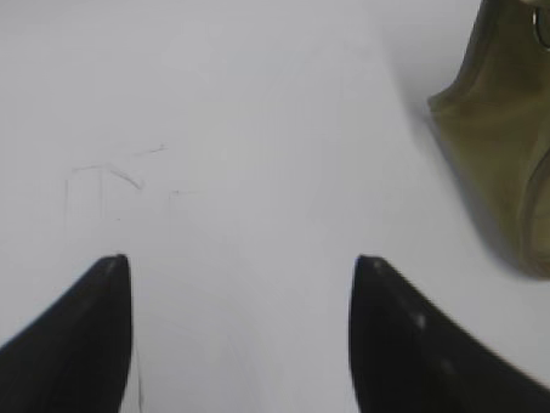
Lateral offset, tool tip to the bag at 531,111? Tell me briefly.

Maybe 5.8 inches right.

Is the bag at 531,111 still farther away than 3 inches along the line the tool tip is pointing? Yes or no?

yes

